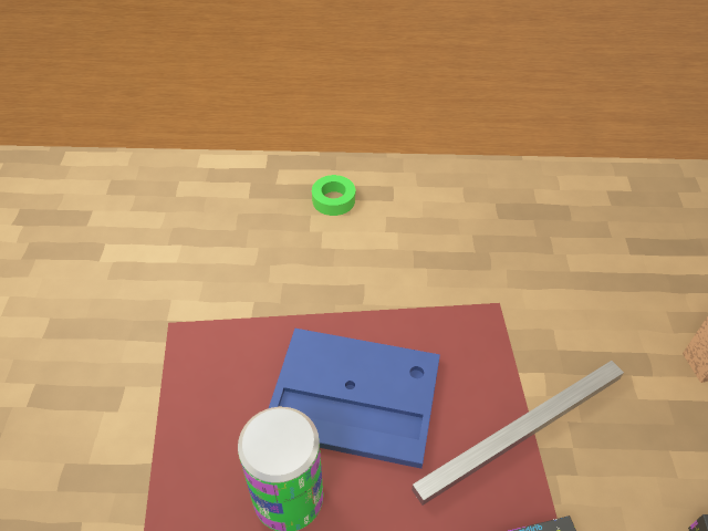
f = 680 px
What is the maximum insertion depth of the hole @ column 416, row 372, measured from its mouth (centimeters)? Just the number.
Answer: 0.8
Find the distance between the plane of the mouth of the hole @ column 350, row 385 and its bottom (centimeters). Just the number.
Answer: 0.9
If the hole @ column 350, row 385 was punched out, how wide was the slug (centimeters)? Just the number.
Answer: 1.1
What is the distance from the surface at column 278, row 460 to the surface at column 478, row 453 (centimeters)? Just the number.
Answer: 21.9
